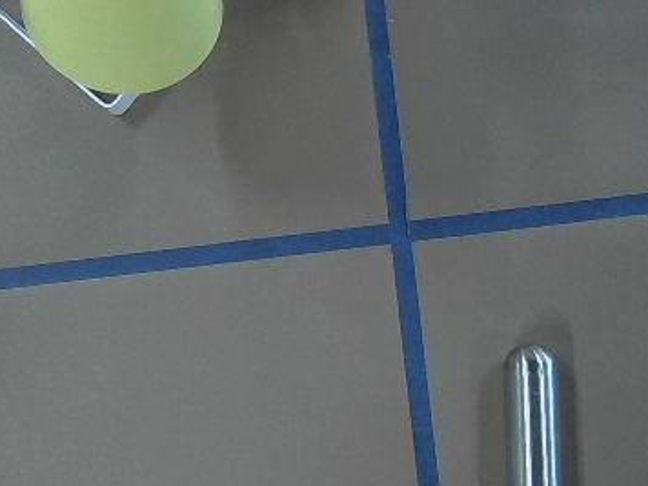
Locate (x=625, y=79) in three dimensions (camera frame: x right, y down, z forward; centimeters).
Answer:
(14.2, -7.7, 40.4)

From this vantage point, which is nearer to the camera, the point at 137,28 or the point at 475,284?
the point at 137,28

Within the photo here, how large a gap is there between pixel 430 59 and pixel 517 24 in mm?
44

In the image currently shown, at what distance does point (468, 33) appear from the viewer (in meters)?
0.411

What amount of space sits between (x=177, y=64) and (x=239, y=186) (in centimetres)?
9.8

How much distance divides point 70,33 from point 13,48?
143 millimetres

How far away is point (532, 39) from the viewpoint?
40.9 centimetres

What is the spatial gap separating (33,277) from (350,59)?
0.607ft

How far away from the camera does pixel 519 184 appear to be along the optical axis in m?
0.401

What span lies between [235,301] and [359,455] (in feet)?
0.309

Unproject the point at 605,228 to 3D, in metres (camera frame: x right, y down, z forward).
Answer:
(0.132, -0.007, 0.397)

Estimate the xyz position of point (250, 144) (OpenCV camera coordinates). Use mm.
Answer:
(-35, -47, 412)

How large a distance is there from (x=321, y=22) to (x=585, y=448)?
9.34 inches

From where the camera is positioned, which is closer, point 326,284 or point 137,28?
point 137,28

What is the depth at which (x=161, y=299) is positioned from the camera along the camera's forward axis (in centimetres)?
40.6

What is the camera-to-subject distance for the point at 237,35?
16.48 inches

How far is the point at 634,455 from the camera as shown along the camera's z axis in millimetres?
384

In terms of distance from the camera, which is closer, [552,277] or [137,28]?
[137,28]

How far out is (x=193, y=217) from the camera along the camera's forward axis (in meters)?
0.410

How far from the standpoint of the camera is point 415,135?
1.337ft

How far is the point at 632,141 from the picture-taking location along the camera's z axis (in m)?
0.400
